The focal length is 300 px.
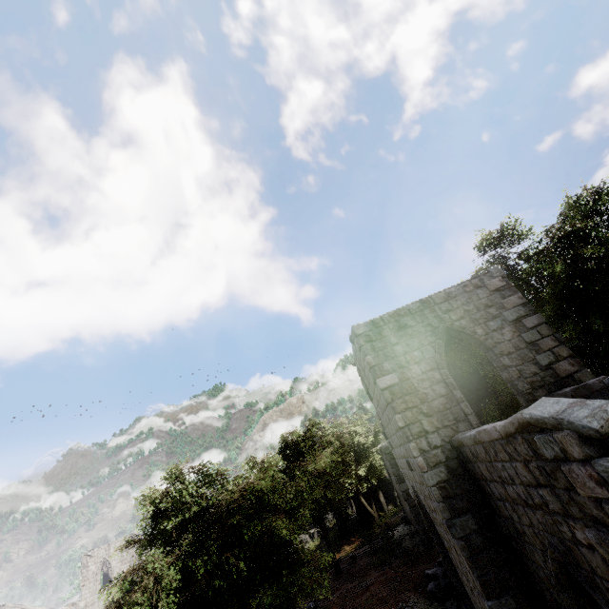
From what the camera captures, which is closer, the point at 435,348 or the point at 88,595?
the point at 435,348

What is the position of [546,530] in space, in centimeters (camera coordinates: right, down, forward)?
(447, 417, 562)

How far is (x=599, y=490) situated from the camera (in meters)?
3.85

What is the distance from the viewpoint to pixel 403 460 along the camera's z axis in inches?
458

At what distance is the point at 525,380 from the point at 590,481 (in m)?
6.41

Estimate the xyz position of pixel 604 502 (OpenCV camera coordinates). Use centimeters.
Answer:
(381, 252, 387)

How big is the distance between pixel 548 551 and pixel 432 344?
5785mm

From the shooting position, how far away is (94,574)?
36750 millimetres

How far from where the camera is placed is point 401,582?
46.0 ft

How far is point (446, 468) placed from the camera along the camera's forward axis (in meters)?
8.77

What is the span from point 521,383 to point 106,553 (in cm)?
5071

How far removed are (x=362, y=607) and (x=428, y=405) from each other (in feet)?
35.6

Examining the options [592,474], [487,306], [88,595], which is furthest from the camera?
[88,595]

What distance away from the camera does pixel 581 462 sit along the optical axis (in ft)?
13.2

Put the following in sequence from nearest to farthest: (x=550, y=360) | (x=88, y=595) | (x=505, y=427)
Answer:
(x=505, y=427) → (x=550, y=360) → (x=88, y=595)

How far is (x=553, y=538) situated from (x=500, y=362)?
5298 mm

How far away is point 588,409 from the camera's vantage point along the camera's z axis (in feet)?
12.5

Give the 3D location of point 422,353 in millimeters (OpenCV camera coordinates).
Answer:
(4016, 1675, 10406)

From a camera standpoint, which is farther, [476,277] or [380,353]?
[476,277]

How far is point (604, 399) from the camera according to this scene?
719cm

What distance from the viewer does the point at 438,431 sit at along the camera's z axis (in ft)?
30.3

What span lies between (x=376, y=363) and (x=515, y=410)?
6965 mm

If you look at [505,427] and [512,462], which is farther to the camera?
[512,462]
